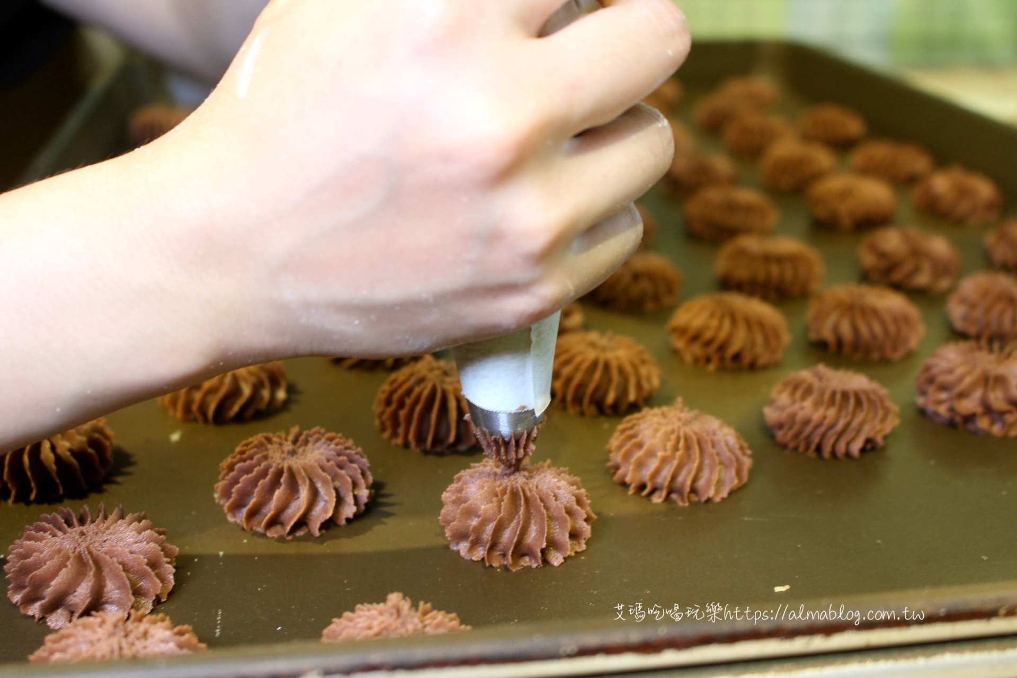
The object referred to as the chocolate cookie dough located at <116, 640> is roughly 4.1 cm long.
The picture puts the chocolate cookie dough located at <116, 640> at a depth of 33.1 cm.
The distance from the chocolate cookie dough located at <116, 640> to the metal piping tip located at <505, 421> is 11.2 cm.
